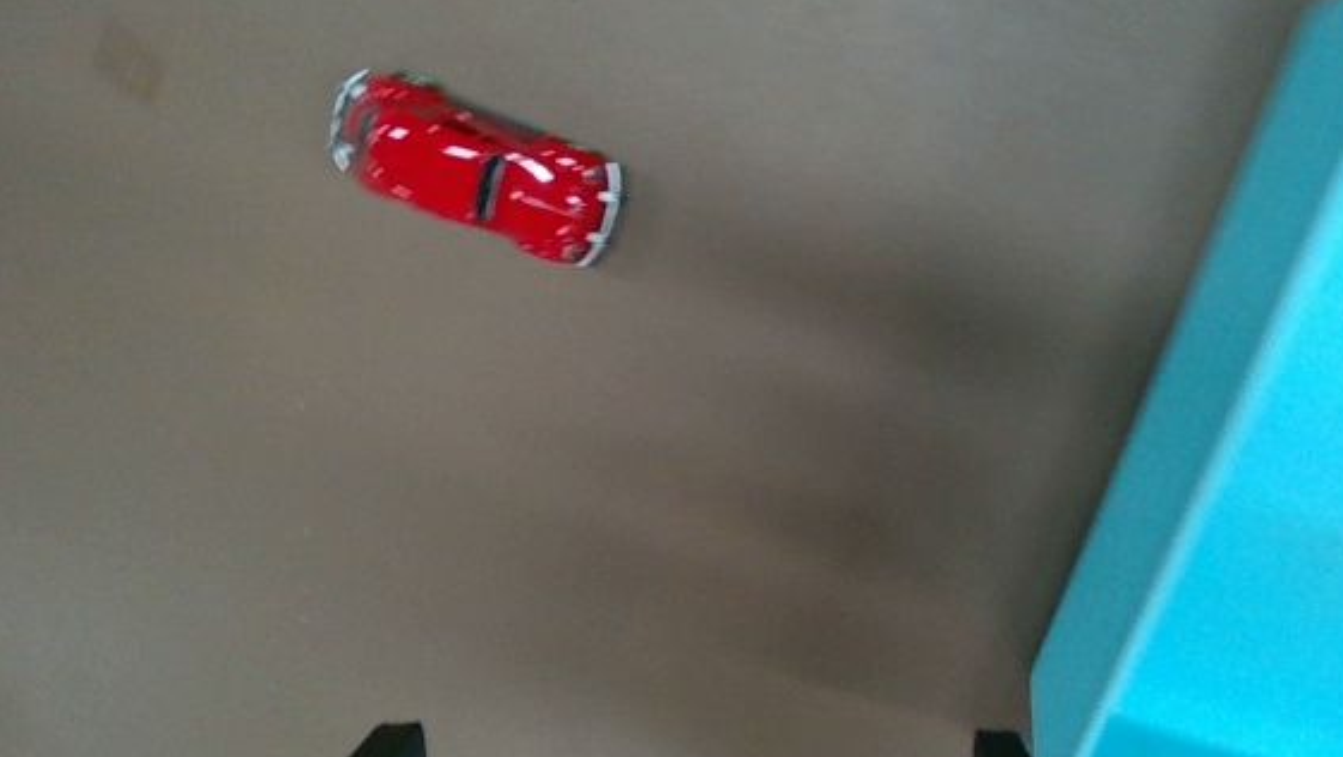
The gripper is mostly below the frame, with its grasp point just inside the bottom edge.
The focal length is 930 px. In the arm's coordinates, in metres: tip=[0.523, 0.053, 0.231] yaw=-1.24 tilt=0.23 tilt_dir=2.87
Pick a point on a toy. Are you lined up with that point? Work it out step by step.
Toy: pixel (420, 147)
Where the gripper would land: (813, 388)
Gap right in the picture ~ -0.144 m
Gap up in the picture ~ 0.099 m
Picture right, in the arm's axes = (cos(yaw), sin(yaw)) = (cos(-1.24), sin(-1.24)) = (0.325, -0.946)
Picture up, in the arm's axes = (-sin(yaw), cos(yaw)) = (0.946, 0.325)
Move = gap right * picture right + gap up * picture up = -0.144 * (0.325, -0.946) + 0.099 * (0.946, 0.325) = (0.047, 0.168) m
New position = tip + move = (0.523, 0.053) + (0.047, 0.168) = (0.570, 0.221) m
Length of the move = sqrt(0.047**2 + 0.168**2) = 0.174 m
Lined up (within 0.02 m)? 0.174 >= 0.02, so no
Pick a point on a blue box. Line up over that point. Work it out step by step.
Blue box: pixel (1281, 674)
Where the gripper would land: (813, 388)
Gap right in the picture ~ 0.205 m
Gap up in the picture ~ -0.126 m
Picture right, in the arm's axes = (cos(yaw), sin(yaw)) = (cos(-1.24), sin(-1.24)) = (0.325, -0.946)
Picture up, in the arm's axes = (-sin(yaw), cos(yaw)) = (0.946, 0.325)
Move = gap right * picture right + gap up * picture up = 0.205 * (0.325, -0.946) + (-0.126) * (0.946, 0.325) = (-0.053, -0.235) m
New position = tip + move = (0.523, 0.053) + (-0.053, -0.235) = (0.470, -0.182) m
Length of the move = sqrt((-0.053)**2 + (-0.235)**2) = 0.241 m
Lined up before moving (within 0.02 m)? 0.241 >= 0.02, so no
